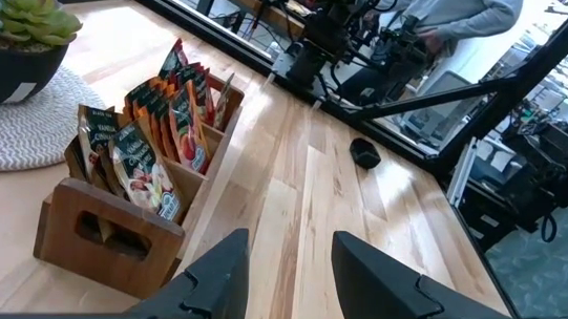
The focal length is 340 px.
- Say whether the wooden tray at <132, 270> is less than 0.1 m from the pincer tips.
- no
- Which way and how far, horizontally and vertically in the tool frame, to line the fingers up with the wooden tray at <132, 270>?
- 0.089 m to the left and 0.058 m down
